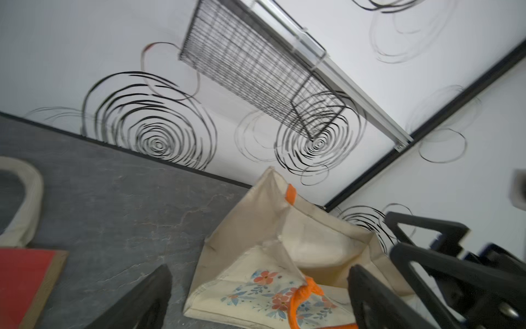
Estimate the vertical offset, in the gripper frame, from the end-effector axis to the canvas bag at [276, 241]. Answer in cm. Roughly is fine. down by 9 centimeters
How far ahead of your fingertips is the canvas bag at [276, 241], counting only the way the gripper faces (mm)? 96 millimeters
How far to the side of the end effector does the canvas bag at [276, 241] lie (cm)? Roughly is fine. right by 2 centimeters
